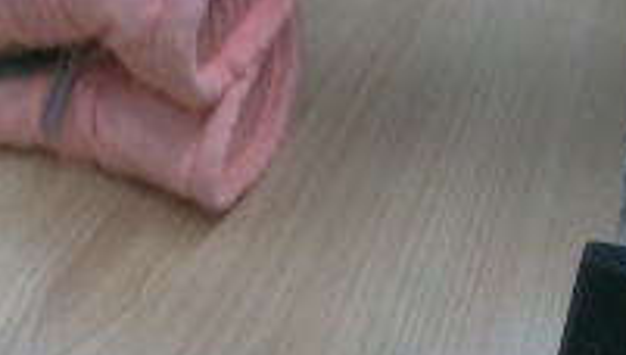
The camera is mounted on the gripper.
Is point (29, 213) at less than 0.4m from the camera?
yes

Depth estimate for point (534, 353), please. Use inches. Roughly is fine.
Point (534, 353) appears at a camera distance of 7in.

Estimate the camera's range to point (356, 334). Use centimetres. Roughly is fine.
Point (356, 334) lies at roughly 18cm from the camera.

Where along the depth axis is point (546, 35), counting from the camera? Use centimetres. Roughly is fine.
The camera is separated from point (546, 35) by 30cm.

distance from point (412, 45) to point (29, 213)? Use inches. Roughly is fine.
The distance separating point (412, 45) and point (29, 213) is roughly 6in.

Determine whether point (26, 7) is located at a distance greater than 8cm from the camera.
yes

